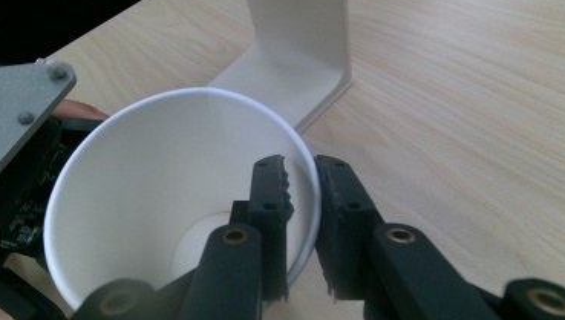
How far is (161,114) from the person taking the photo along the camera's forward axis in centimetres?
13.6

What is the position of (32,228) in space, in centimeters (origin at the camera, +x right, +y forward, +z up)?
(-12.0, 15.4, -3.3)

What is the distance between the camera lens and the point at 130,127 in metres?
0.131

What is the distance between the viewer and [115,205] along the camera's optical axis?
13.8 centimetres

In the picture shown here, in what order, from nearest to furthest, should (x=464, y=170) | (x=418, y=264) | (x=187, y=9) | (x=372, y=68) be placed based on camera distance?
(x=418, y=264) → (x=464, y=170) → (x=372, y=68) → (x=187, y=9)

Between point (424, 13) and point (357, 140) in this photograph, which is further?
point (424, 13)

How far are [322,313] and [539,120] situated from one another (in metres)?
0.193

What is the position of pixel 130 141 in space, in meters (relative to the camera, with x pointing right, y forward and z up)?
(-0.063, 0.136, 0.008)

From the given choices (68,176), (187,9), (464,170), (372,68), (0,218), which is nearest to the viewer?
(68,176)

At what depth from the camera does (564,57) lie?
0.843ft

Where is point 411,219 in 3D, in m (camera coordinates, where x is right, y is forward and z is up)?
(0.077, 0.203, -0.036)

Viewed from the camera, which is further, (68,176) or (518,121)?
(518,121)

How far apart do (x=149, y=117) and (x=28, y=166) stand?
7.2 cm

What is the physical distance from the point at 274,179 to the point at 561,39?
0.984ft

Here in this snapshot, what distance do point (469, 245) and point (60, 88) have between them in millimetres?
224

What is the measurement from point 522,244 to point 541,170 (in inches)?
2.09

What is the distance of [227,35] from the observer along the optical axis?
0.360 metres

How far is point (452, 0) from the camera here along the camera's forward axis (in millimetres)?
323

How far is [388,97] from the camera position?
0.264m

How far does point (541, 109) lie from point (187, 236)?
24.9cm

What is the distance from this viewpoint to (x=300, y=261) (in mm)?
86

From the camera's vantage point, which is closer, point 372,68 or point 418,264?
point 418,264

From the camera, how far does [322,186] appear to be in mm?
95
